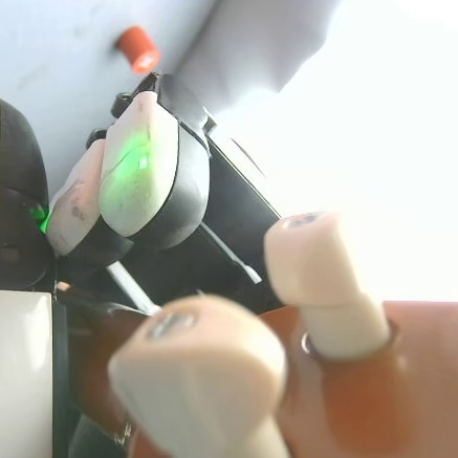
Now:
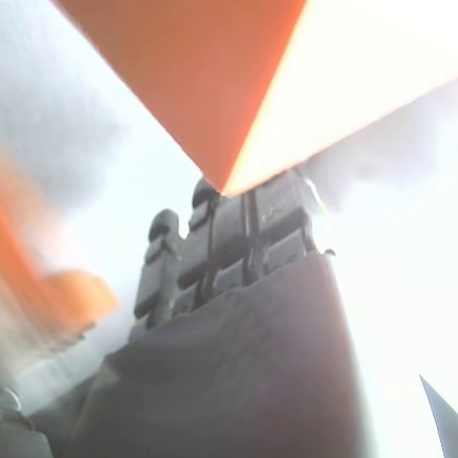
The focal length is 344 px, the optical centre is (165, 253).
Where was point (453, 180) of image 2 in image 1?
[326, 59]
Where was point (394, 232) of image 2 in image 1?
[270, 118]
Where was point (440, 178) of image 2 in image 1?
[316, 55]
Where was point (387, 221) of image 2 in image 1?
[265, 105]
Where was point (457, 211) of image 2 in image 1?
[325, 96]
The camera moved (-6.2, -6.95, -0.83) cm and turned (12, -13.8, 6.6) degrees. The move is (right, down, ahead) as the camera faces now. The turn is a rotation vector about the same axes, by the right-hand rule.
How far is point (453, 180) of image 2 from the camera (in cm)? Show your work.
In image 1: (326, 59)
Lens distortion: small
Without the rotation = (326, 59) rotated by (-12, 13.8, -6.6) degrees = (396, 103)
Parallax in y = 103 - 180 = -77 px
Pixels from centre = 103 - 253 = -150 px
Depth = (focal length × move down - pixels from centre × move ahead) / parallax = (344 × (-6.95) - (-150) × (-0.83)) / (-77) = (-2390.8 - 124.5) / (-77) = -2515.3 / (-77) = 32.7 cm
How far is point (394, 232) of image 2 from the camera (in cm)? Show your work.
In image 1: (270, 118)
Lens distortion: small
Without the rotation = (270, 118) rotated by (-12, 13.8, -6.6) degrees = (346, 171)
Parallax in y = 171 - 232 = -61 px
Pixels from centre = 171 - 253 = -82 px
Depth = (focal length × move down - pixels from centre × move ahead) / parallax = (344 × (-6.95) - (-82) × (-0.83)) / (-61) = (-2390.8 - 68.06) / (-61) = -2458.86 / (-61) = 40.3 cm
